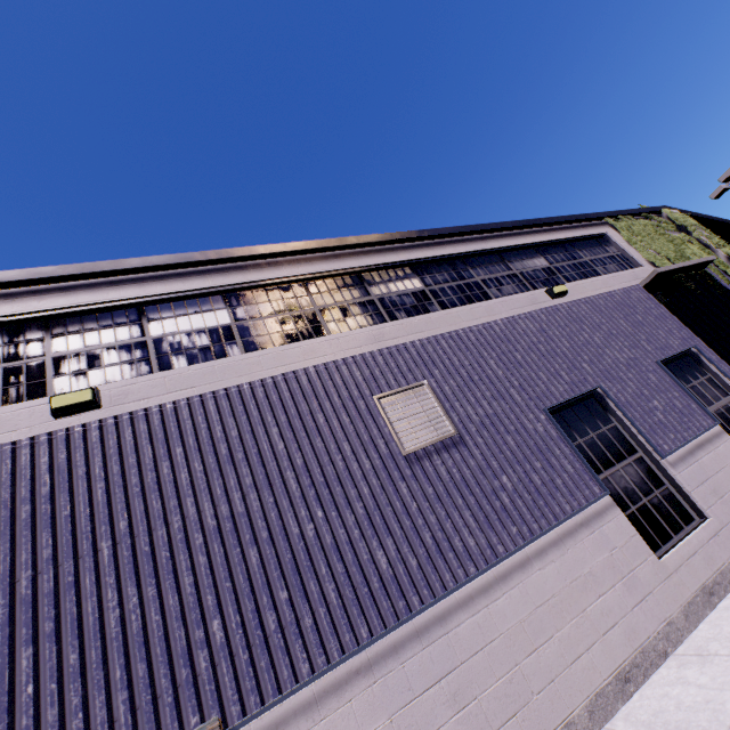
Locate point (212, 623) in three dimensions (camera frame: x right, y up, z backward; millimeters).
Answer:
(-1517, -2574, -3637)

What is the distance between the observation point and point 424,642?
394cm

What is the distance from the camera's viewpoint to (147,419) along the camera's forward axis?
464 cm

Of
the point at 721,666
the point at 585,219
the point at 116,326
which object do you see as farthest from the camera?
the point at 585,219

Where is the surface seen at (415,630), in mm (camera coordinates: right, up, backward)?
(555, -2898, -3988)

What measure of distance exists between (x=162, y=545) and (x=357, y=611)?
7.28ft

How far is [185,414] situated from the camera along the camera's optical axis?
188 inches

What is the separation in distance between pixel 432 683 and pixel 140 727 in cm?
270

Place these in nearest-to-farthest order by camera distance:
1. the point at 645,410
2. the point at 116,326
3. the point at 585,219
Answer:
the point at 116,326 → the point at 645,410 → the point at 585,219

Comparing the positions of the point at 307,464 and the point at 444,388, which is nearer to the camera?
the point at 307,464

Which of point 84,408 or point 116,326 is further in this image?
point 116,326

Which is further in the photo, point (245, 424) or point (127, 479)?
point (245, 424)

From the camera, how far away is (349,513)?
14.9ft

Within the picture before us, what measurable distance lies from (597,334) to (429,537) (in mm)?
5928

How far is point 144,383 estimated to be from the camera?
490 cm

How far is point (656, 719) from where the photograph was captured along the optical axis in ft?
11.8

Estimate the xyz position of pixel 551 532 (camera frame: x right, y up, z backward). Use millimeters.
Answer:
(2549, -2284, -4988)

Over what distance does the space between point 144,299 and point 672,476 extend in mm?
9079

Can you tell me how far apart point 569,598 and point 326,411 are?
3893 millimetres

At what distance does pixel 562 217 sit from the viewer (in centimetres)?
1029

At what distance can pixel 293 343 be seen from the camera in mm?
5840

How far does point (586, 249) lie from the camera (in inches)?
400

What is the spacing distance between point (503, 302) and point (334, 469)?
514 cm
